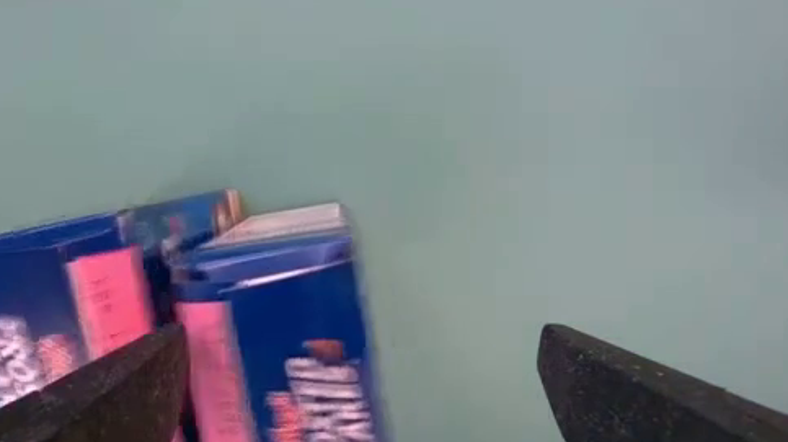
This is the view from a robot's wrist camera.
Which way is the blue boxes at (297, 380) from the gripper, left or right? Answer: left
